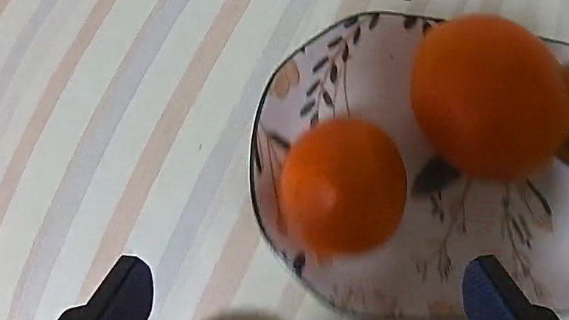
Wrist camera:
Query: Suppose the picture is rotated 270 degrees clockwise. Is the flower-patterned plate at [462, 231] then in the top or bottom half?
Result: top
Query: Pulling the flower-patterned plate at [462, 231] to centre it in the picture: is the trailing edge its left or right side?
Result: right
